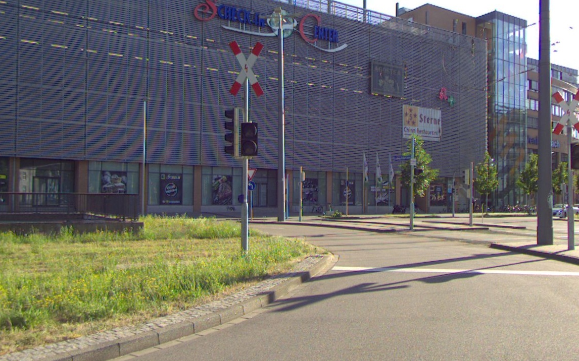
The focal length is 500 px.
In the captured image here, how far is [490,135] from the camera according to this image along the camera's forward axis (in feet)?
260

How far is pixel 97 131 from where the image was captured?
4269 cm

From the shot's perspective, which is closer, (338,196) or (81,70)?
(81,70)

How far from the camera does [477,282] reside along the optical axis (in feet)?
28.7

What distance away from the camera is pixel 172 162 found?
155ft

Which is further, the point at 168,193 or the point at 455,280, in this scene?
the point at 168,193

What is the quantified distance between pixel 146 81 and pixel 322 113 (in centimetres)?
2031

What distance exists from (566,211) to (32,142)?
49.1 meters

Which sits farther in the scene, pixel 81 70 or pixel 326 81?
pixel 326 81

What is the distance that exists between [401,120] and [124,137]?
113 feet

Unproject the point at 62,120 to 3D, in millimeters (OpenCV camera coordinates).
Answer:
(-19139, -4916, 41229)

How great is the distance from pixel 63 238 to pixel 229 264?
8.85 m

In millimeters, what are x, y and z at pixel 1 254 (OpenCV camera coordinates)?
(-6558, 1635, 11063)

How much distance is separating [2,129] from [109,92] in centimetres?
908

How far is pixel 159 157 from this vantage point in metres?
45.7

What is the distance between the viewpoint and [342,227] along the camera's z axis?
24064 mm

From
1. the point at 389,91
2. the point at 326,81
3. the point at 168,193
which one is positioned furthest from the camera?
the point at 389,91

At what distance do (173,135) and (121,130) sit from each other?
16.4 ft

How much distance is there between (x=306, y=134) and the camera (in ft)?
180

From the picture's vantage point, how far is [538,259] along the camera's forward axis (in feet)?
40.4

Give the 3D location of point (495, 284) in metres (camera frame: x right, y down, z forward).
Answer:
(3.49, 1.69, 8.60)

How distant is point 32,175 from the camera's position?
42206mm

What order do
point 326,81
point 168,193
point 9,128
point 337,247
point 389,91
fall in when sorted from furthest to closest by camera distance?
point 389,91 > point 326,81 > point 168,193 > point 9,128 > point 337,247
